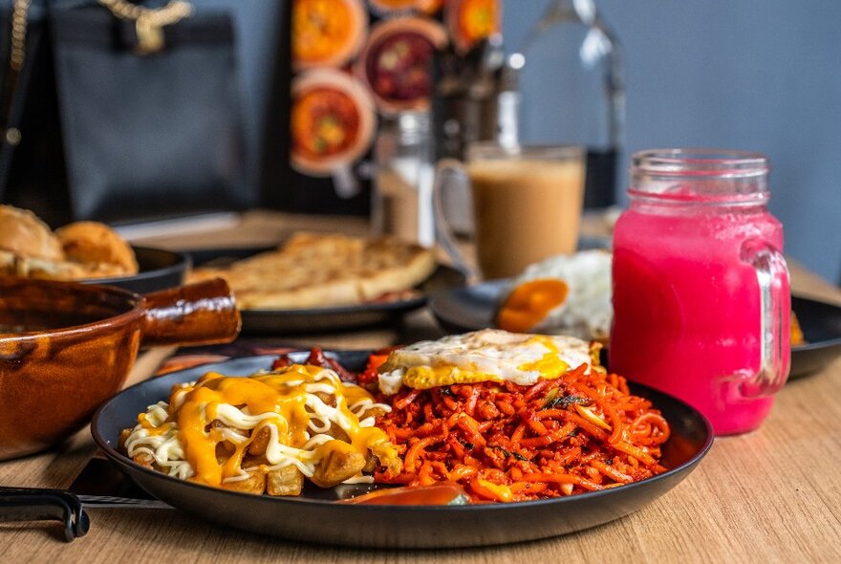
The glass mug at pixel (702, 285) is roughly 85 millimetres across.
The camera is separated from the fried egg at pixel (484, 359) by 700 millimetres.
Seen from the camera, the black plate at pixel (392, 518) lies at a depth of 608 millimetres.
